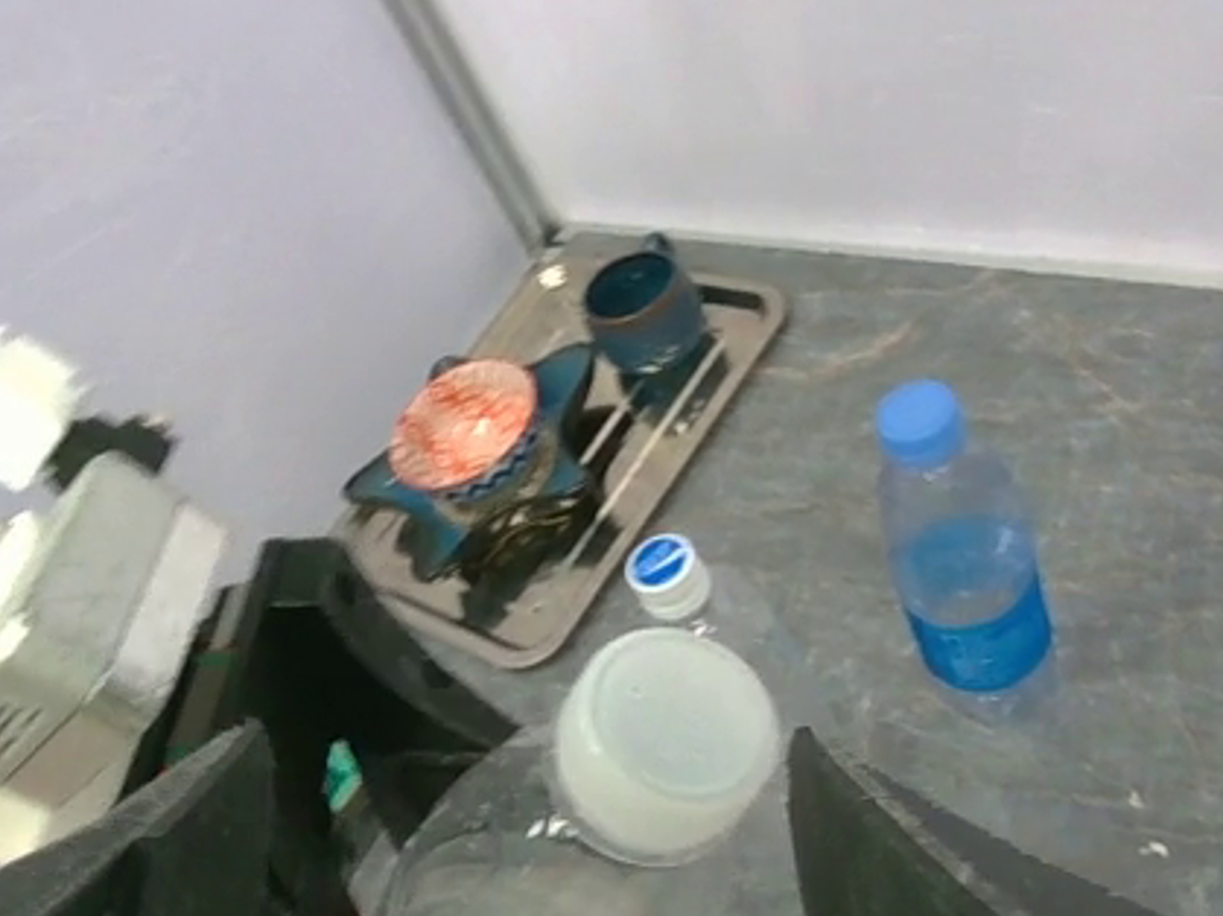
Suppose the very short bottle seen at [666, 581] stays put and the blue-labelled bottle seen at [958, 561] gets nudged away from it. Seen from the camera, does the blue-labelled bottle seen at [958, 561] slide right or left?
Right
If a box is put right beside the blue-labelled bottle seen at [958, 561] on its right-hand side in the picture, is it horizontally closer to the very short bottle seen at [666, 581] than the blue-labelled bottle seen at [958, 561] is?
No
